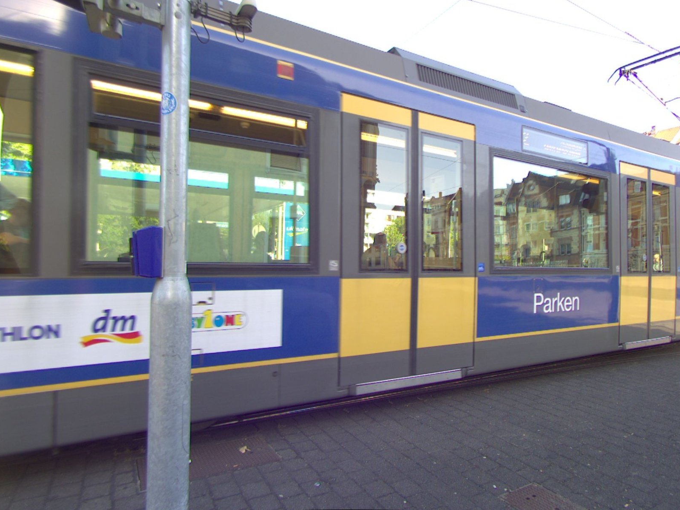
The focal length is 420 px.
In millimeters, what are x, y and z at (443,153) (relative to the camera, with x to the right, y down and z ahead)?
(991, -935, 3991)

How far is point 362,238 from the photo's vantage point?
11.3 feet

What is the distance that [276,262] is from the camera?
316 cm

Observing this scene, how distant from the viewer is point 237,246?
120 inches

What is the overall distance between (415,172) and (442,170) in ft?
1.40

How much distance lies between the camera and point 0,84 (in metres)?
2.46

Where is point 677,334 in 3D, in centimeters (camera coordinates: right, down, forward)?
(527, 120, 636)

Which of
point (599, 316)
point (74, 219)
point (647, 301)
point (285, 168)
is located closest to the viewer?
point (74, 219)

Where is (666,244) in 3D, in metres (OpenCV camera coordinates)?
(4.88, -0.16, 6.10)

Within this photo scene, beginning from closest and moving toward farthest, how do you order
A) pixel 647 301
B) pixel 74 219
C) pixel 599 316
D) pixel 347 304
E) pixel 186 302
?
pixel 74 219
pixel 186 302
pixel 347 304
pixel 599 316
pixel 647 301

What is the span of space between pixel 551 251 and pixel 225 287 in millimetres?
4022

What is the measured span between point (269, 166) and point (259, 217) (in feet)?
1.29

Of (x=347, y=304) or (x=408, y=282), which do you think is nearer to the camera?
(x=347, y=304)

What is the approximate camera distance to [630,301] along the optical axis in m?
5.60

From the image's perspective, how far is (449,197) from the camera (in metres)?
4.01

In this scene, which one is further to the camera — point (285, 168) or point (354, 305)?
point (354, 305)

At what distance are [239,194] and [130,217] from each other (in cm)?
136

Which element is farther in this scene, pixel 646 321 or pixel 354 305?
pixel 646 321

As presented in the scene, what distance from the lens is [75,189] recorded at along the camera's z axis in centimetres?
257

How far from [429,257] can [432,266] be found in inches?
4.1

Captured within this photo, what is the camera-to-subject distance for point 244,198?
10.1ft

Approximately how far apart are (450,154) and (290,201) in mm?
1742

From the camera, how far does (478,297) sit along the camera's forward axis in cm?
419
